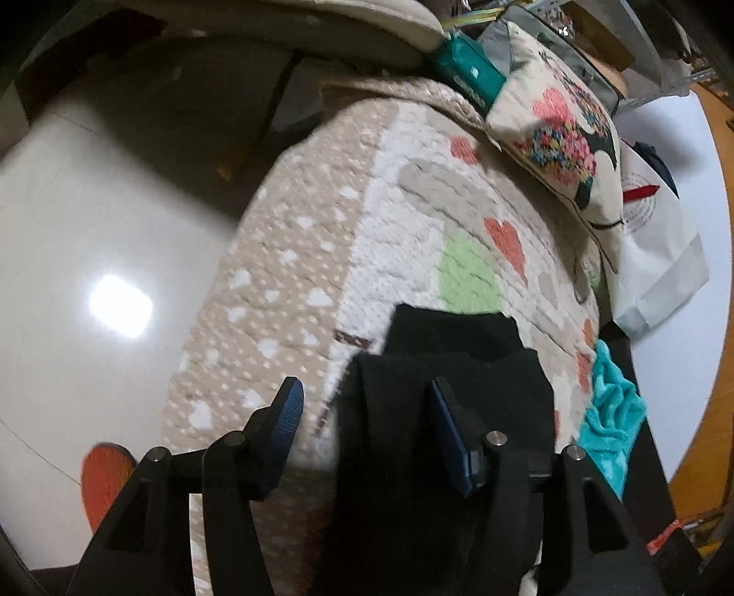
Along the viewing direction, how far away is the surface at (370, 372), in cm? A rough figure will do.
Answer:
About 14cm
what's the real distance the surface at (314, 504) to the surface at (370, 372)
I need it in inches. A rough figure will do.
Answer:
About 3in
